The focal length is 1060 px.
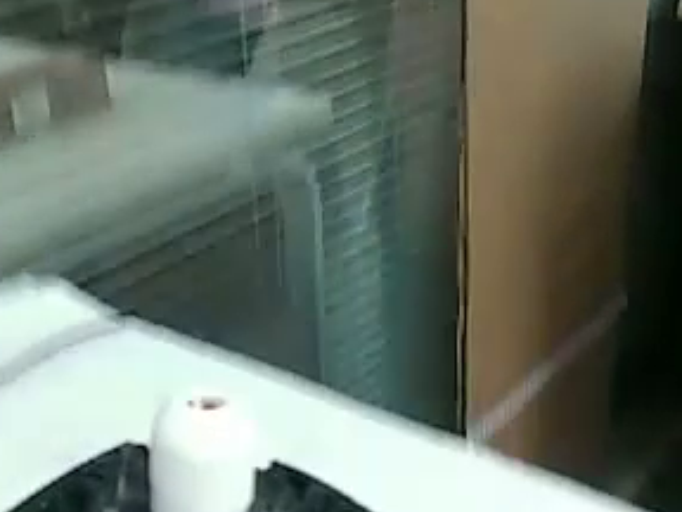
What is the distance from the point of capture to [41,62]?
955 mm

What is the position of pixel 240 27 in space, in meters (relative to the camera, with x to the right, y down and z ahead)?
(-0.106, -0.238, 1.125)

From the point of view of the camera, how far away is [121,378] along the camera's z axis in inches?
25.17

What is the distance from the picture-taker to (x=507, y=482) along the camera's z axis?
0.543 m

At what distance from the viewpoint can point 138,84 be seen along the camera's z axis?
3.424 ft

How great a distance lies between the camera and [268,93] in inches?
46.30

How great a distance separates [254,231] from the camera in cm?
120.5

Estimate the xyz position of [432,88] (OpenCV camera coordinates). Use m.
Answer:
(0.112, -0.206, 1.354)

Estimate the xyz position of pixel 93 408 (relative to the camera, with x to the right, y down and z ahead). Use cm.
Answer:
(-14.4, 8.9, 60.9)

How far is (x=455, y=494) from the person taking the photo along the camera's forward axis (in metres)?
0.535

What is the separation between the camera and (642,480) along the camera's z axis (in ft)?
5.346

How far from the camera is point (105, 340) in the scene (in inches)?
26.70

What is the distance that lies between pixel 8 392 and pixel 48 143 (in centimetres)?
40.2
